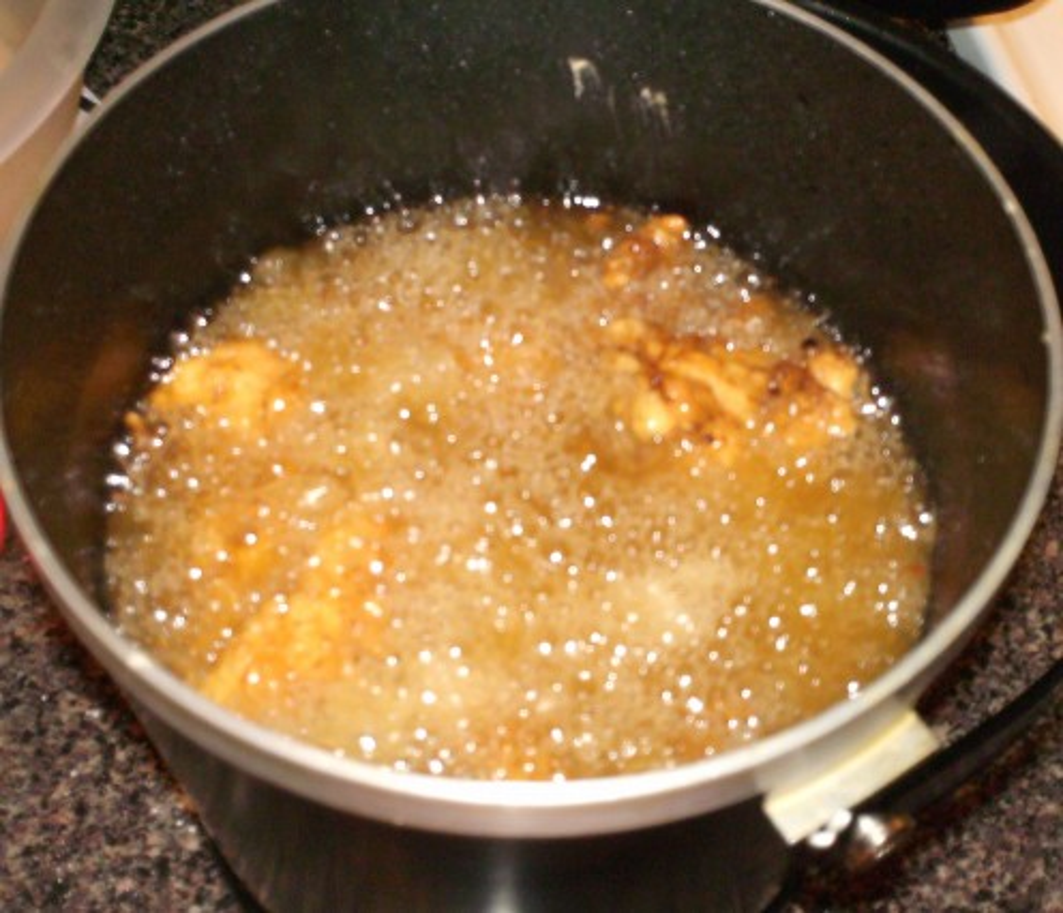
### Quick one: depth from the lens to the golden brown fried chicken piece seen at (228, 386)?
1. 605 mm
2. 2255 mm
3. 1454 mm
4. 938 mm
1

